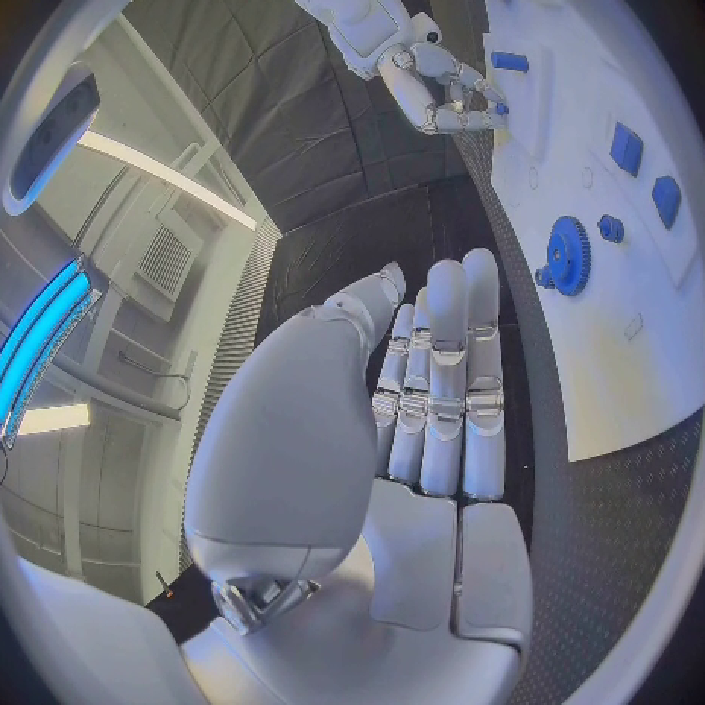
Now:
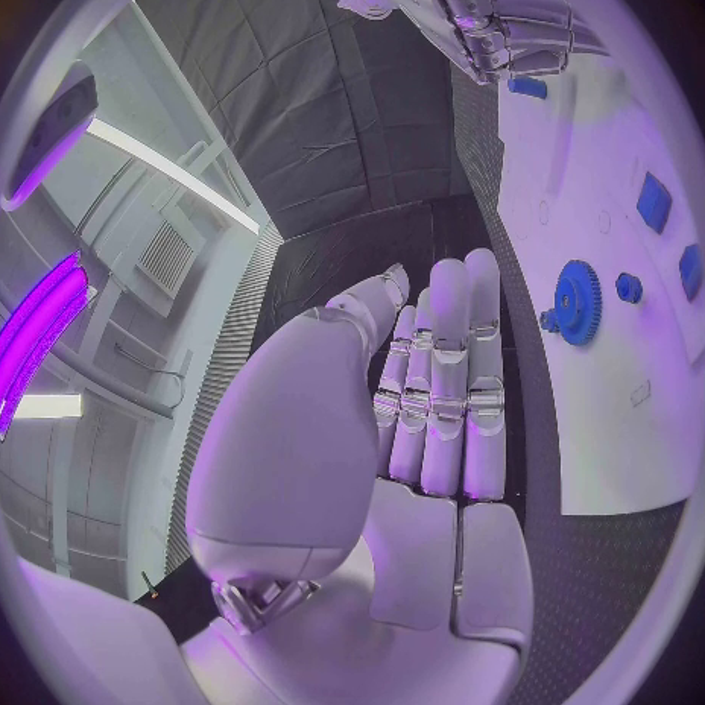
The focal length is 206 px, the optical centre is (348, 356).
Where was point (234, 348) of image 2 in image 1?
[238, 345]
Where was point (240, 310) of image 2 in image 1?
[242, 307]
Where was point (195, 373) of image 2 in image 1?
[200, 373]
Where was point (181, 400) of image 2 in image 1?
[187, 401]
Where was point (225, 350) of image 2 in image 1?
[229, 347]
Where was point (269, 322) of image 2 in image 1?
[271, 317]
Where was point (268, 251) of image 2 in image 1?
[266, 247]
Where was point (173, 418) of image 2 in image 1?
[181, 420]
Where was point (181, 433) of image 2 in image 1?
[189, 434]
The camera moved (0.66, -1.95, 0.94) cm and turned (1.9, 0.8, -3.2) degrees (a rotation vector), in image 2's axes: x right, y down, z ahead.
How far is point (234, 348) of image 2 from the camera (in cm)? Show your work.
Match in image 1: (238, 345)
Lens distortion: too large to triangulate
Estimated depth ≈ 120.3 cm
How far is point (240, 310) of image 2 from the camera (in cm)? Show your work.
Match in image 1: (242, 307)
Lens distortion: too large to triangulate
Estimated depth ≈ 134.8 cm
